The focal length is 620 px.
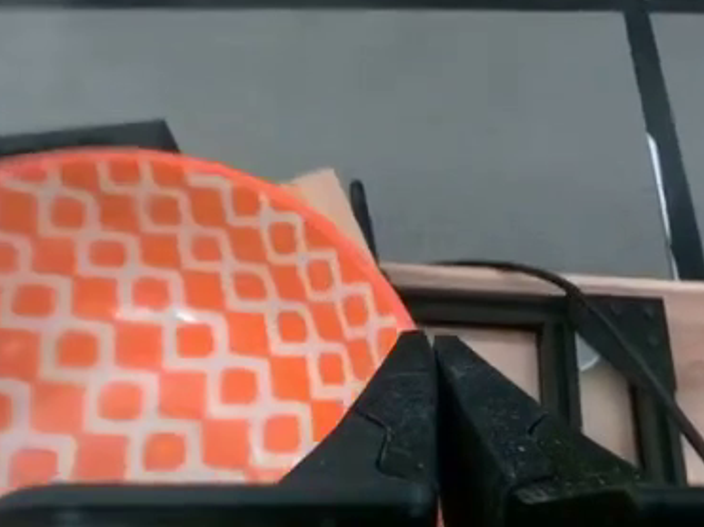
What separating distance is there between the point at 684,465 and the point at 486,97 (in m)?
1.404

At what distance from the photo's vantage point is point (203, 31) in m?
1.803

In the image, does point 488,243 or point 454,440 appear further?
point 488,243

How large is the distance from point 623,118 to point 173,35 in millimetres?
1280

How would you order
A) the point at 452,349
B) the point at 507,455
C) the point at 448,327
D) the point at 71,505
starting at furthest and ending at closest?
the point at 448,327
the point at 452,349
the point at 507,455
the point at 71,505

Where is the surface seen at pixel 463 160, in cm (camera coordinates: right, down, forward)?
(27.9, -25.7, 152.5)

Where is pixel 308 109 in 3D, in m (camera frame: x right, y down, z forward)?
(-0.114, -0.409, 1.634)

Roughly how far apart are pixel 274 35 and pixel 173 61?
0.965 feet

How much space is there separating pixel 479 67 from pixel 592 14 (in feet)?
1.371

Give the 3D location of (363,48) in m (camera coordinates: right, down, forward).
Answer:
(0.033, -0.606, 1.732)

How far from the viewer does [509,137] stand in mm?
1557

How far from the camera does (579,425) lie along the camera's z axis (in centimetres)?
36.2

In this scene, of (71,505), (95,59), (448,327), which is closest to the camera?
(71,505)

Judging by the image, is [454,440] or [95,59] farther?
[95,59]

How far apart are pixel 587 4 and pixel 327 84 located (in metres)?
0.827

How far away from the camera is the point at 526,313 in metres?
0.397

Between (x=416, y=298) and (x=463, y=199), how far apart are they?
1.098 meters

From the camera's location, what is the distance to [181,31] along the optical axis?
1.812m

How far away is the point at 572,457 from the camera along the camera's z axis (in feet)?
0.208

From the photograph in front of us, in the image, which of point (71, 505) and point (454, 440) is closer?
point (71, 505)

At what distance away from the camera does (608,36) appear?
1724 mm

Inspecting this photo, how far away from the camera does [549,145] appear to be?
60.54 inches

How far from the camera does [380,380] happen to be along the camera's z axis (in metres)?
0.086
